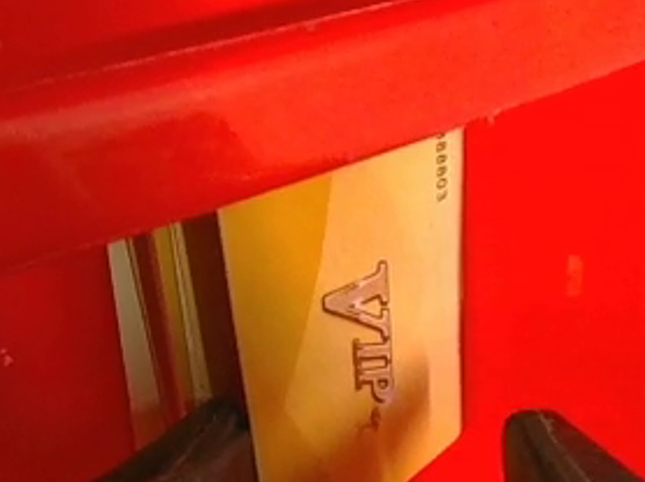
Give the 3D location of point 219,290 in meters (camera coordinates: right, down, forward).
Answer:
(-0.015, 0.007, 0.132)

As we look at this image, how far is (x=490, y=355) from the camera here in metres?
0.17

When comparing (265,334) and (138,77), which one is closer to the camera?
(138,77)

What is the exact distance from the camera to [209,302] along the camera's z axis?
0.13 meters

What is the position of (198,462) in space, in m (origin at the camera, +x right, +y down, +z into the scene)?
(-0.015, 0.027, 0.111)

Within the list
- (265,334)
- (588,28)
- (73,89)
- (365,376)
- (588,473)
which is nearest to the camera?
(73,89)

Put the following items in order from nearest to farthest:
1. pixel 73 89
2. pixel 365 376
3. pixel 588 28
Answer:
pixel 73 89
pixel 588 28
pixel 365 376

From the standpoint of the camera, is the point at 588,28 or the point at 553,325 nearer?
the point at 588,28

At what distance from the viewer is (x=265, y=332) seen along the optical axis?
0.13 metres

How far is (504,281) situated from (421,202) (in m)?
0.02

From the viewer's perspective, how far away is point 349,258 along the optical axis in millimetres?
142

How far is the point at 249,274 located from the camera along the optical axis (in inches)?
5.00

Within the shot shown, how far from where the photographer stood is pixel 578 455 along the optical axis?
0.11 m

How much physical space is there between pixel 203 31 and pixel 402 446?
117mm

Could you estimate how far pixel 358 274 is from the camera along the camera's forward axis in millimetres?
145

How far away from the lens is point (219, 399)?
13.8cm

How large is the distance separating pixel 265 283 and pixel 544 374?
6.0 cm

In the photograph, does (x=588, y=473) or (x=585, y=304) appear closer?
(x=588, y=473)

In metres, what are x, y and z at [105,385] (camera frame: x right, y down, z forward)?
(-0.036, 0.024, 0.154)

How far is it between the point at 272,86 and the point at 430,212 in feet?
0.30

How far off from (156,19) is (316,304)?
82mm

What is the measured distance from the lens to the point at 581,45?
0.266 ft
